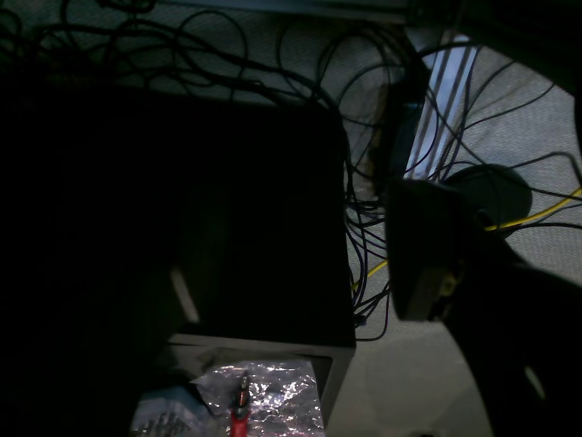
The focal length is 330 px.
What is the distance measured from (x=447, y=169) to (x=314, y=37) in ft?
1.23

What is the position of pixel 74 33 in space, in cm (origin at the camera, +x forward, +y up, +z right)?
(60.2, 32.2, -37.6)

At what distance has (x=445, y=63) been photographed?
1.733 ft

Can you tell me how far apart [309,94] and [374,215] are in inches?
11.79

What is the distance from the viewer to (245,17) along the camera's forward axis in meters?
0.55

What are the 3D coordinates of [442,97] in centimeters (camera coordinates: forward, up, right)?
(56.5, 21.4, 26.8)

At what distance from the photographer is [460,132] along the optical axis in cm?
64.4

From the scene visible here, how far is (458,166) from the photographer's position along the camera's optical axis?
2.238 feet

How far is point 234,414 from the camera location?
293 millimetres

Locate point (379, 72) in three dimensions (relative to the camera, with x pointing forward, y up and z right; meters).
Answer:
(0.576, 0.259, 0.158)

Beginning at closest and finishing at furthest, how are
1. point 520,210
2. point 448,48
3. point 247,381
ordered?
point 247,381
point 448,48
point 520,210

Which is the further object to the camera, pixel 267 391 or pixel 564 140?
pixel 564 140

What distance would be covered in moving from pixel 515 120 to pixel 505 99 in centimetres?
5.2

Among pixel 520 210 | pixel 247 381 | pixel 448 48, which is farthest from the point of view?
pixel 520 210

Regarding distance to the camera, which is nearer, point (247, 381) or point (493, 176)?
point (247, 381)

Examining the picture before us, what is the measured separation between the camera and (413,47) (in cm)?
52.5

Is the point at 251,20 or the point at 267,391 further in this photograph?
the point at 251,20

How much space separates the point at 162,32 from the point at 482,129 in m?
0.63

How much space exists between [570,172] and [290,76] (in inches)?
25.09

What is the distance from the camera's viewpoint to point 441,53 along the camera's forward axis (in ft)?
1.70

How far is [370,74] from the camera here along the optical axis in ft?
1.90

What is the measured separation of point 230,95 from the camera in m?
0.63

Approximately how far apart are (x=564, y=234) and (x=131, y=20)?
1101 millimetres
